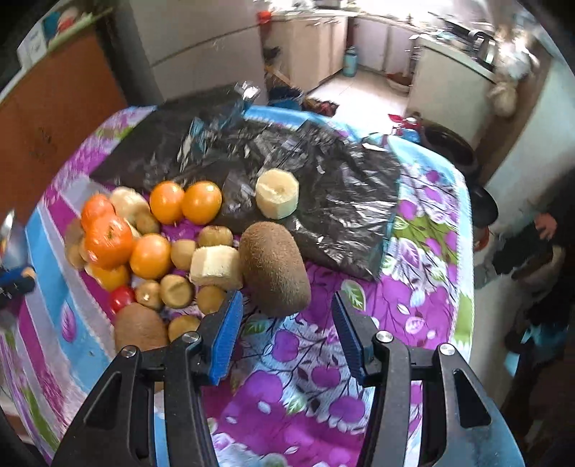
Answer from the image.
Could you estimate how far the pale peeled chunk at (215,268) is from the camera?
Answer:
That's 13.5cm.
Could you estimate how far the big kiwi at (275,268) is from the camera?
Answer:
That's 11.8cm.
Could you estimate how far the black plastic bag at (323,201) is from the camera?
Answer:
That's 18.2cm.
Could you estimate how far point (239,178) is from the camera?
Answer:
That's 20.1cm.
